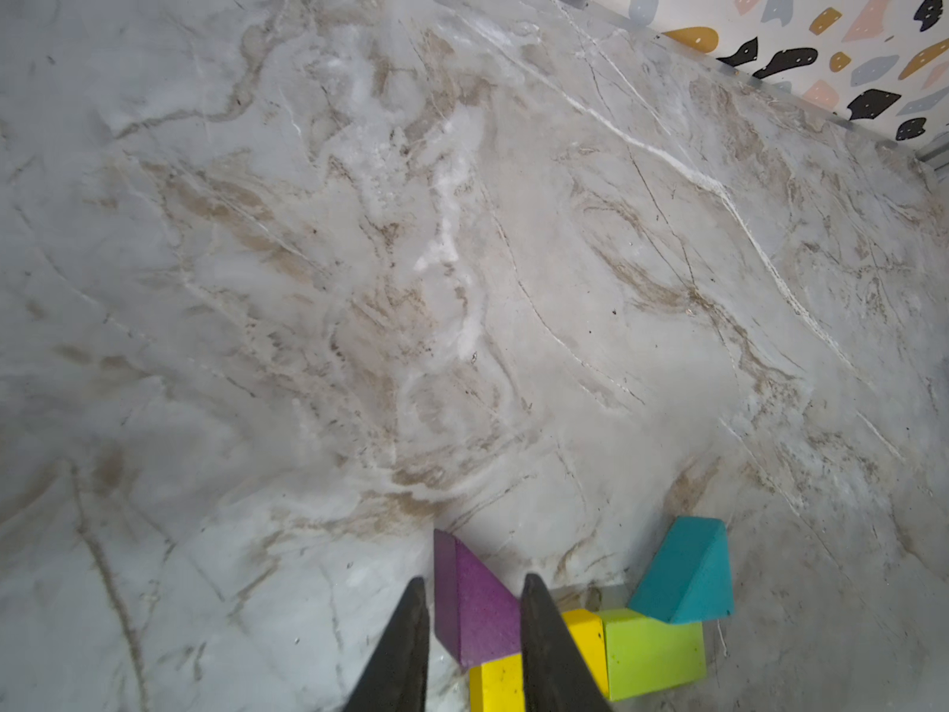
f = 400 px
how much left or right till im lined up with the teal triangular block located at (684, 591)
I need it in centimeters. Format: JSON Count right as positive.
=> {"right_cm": 10}
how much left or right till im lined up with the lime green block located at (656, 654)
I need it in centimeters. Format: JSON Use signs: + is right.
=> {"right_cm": 9}
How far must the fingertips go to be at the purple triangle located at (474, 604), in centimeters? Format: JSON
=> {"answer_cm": 6}
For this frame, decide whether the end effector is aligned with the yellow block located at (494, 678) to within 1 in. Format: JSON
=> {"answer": false}
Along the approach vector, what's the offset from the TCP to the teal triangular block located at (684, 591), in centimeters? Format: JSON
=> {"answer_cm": 6}
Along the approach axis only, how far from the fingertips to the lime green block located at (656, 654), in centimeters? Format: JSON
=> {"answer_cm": 5}
